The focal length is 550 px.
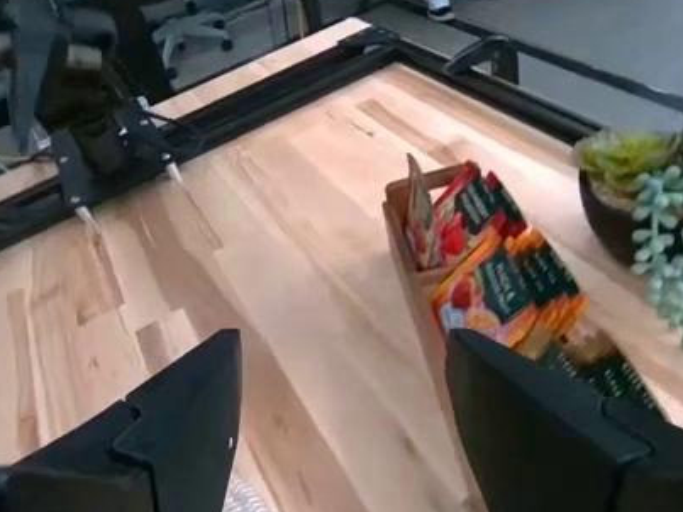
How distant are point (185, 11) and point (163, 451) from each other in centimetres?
378.3

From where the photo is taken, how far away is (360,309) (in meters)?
0.409

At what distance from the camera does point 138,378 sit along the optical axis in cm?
40.1

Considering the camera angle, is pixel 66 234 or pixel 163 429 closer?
pixel 163 429

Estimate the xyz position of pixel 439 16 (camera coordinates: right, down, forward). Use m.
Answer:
(0.511, -1.264, 2.913)

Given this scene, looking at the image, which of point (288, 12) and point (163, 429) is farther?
point (288, 12)

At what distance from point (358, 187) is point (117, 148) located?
0.272 m

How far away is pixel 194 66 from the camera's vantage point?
295.6 cm

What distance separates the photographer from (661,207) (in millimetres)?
326

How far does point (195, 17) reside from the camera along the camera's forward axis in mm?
3309

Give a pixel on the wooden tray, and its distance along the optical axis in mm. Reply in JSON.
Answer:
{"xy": [407, 219], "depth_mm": 403}

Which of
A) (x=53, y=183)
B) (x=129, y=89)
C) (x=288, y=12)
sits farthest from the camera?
(x=288, y=12)

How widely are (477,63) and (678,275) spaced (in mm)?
347

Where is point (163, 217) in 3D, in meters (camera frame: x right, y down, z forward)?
(-0.182, -0.039, 0.548)

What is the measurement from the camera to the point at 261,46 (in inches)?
114.71

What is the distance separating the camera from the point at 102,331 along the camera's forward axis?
44.6 cm

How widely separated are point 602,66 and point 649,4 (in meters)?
0.588

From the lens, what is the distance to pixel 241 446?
344 mm
